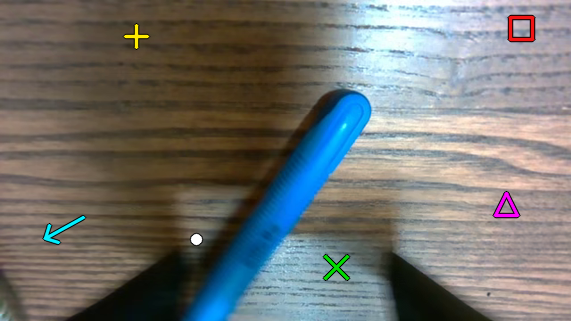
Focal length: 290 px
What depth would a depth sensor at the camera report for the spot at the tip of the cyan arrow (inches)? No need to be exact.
4 inches.
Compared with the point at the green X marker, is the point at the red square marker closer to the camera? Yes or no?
Yes.
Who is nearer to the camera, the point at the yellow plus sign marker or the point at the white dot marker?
The point at the yellow plus sign marker.
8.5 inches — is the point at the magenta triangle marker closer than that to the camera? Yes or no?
Yes.
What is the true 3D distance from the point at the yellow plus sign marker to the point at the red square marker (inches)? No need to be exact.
4 inches.
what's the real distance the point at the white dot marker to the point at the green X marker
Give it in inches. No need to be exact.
2 inches.
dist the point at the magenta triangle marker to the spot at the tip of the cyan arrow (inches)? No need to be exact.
6 inches.
